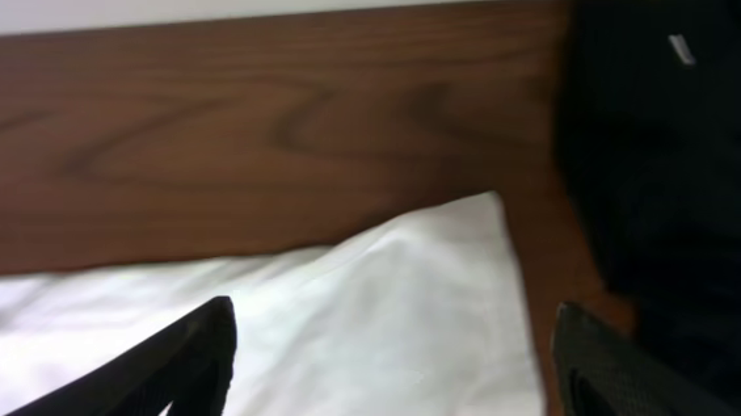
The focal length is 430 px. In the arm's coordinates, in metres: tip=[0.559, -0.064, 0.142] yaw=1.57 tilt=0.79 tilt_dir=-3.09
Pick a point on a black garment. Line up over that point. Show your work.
Black garment: at (689, 135)
Spot straight below the gripper: (407, 336)
Error right in the picture: about 0.152 m
Error up in the picture: about 0.102 m
Picture right, in the arm's axes = (cos(yaw), sin(yaw)) = (cos(1.57), sin(1.57)) = (0.001, 1.000)
Picture up, in the arm's axes = (-sin(yaw), cos(yaw)) = (-1.000, 0.001)
Move = error right * picture right + error up * picture up = 0.152 * (0.001, 1.000) + 0.102 * (-1.000, 0.001) = (-0.102, 0.152) m
Goal = tip + move = (0.559, -0.064) + (-0.102, 0.152) = (0.457, 0.088) m
Distance to move = sqrt((-0.102)^2 + 0.152^2) = 0.183 m
Lined up before moving (within 0.02 m)? 0.183 >= 0.02, so no
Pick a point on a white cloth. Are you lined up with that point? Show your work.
White cloth: at (382, 324)
Spot straight below the gripper: (407, 336)
Error right in the picture: about -0.014 m
Error up in the picture: about 0.006 m
Picture right, in the arm's axes = (cos(yaw), sin(yaw)) = (cos(1.57), sin(1.57)) = (0.001, 1.000)
Picture up, in the arm's axes = (-sin(yaw), cos(yaw)) = (-1.000, 0.001)
Move = error right * picture right + error up * picture up = -0.014 * (0.001, 1.000) + 0.006 * (-1.000, 0.001) = (-0.006, -0.014) m
Goal = tip + move = (0.559, -0.064) + (-0.006, -0.014) = (0.553, -0.078) m
Distance to move = sqrt((-0.006)^2 + (-0.014)^2) = 0.015 m
Lined up (within 0.02 m)? 0.015 < 0.02, so yes
